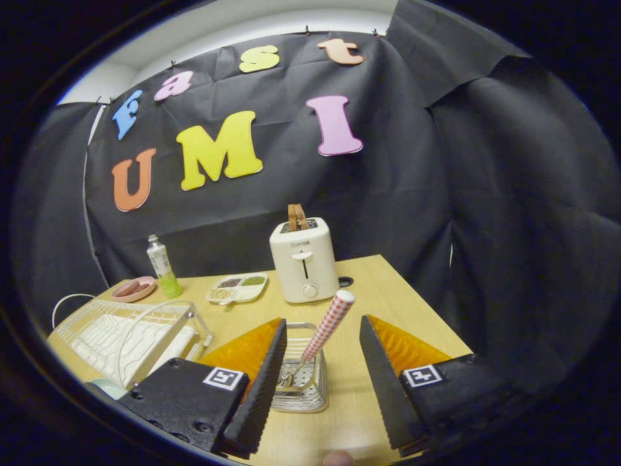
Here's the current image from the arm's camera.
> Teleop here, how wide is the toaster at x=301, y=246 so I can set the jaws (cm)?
11.9 centimetres
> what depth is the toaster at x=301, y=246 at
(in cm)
Close to 39.0 centimetres.
